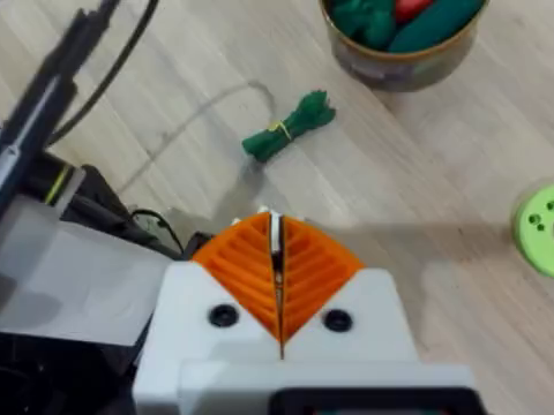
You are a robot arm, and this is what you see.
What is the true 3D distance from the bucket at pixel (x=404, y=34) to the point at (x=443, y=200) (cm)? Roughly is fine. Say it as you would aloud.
Sixteen centimetres
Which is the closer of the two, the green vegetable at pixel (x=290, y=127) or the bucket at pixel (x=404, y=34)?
The bucket
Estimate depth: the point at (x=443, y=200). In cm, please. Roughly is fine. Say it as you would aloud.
Forty-one centimetres
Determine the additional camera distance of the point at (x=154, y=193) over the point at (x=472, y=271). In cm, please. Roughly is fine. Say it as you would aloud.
Six centimetres
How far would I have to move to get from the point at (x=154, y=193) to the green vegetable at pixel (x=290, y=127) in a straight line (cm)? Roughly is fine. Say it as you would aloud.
Seventeen centimetres
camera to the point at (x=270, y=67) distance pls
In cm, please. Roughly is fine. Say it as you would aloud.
Forty-five centimetres
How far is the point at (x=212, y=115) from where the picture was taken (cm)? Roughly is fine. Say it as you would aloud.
Forty-six centimetres
